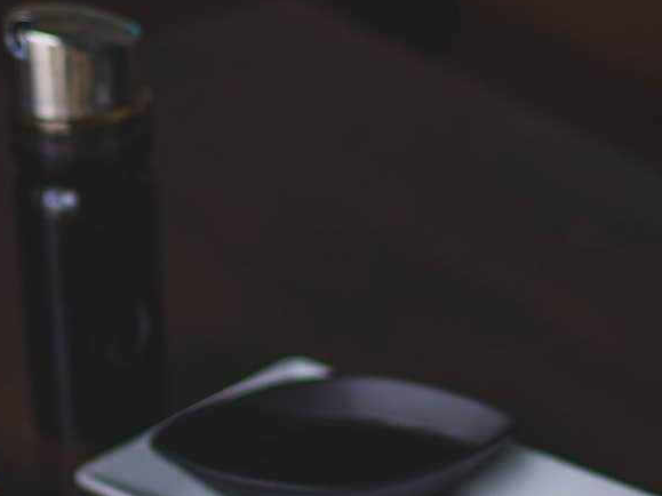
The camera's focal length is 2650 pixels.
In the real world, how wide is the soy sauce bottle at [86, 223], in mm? Around 45 millimetres across.
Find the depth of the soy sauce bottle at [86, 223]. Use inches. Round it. Depth: 34 inches.
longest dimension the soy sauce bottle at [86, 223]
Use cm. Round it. around 14 centimetres
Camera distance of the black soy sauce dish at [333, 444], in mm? The depth is 863 millimetres.
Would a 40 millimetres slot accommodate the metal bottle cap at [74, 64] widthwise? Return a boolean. False
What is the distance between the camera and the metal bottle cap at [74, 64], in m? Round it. The depth is 0.84 metres.
